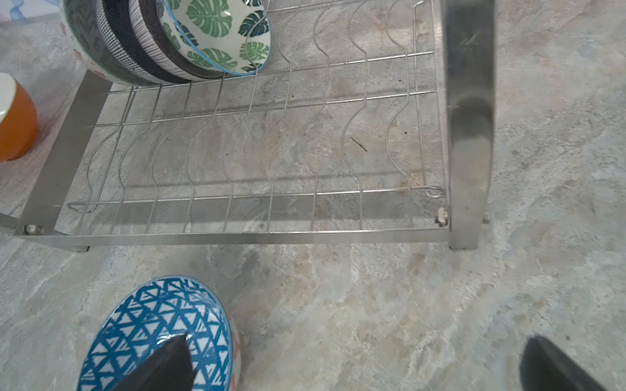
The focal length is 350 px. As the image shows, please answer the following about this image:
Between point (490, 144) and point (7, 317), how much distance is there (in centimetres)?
47.8

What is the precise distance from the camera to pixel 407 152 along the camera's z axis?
1.022 ft

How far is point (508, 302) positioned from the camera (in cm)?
24.5

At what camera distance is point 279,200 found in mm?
342

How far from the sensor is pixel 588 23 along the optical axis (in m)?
0.289

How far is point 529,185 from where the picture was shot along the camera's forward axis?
0.264 m

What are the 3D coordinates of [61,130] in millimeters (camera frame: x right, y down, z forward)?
(-243, -64, 372)

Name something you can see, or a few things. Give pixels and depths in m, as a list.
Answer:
- green leaf bowl (214, 11): 0.376 m
- blue triangle-patterned bowl (132, 335): 0.297 m

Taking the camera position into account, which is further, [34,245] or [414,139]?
[34,245]

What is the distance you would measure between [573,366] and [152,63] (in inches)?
14.77

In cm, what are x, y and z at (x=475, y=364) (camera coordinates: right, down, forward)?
(11.4, 10.9, 24.2)

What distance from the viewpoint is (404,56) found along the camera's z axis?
34.7 centimetres

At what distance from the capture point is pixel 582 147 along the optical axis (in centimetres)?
25.8

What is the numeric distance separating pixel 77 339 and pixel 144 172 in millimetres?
158

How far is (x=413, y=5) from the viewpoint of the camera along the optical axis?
0.368 meters

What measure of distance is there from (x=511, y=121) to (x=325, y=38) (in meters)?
0.225

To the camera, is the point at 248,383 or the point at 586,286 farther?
the point at 248,383

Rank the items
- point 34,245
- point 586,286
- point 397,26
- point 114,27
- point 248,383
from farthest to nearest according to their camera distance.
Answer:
point 34,245 → point 397,26 → point 114,27 → point 248,383 → point 586,286
